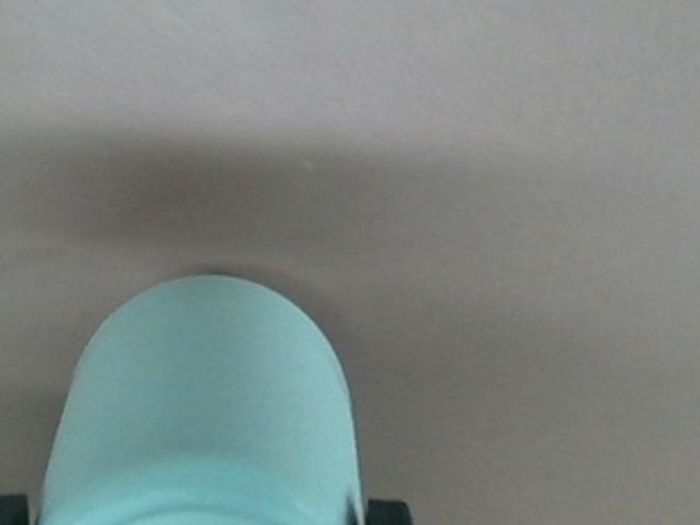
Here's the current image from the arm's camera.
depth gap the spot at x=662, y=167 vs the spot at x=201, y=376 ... 0.108 m
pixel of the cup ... x=198, y=451
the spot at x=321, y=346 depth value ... 0.214 m
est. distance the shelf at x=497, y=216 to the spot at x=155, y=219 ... shelf not found
